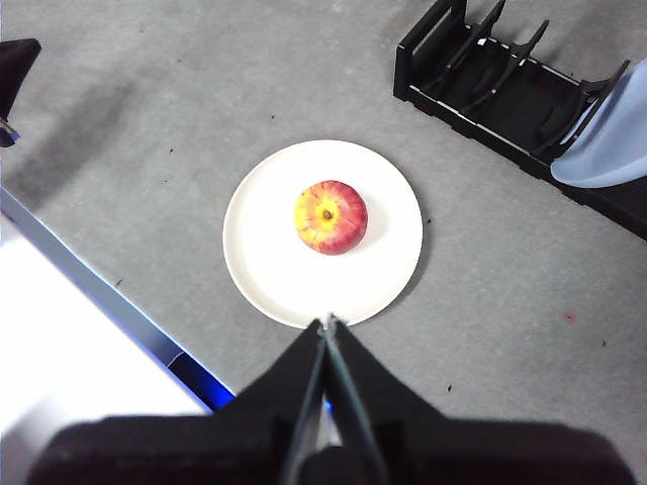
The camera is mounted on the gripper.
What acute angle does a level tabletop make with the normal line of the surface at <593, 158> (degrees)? 21
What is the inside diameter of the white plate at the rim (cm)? 18.4
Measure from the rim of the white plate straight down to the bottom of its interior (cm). 1.4
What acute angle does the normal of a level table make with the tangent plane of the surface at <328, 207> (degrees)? 77
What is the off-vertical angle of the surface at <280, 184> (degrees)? 72
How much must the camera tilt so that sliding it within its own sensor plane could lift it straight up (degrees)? 71
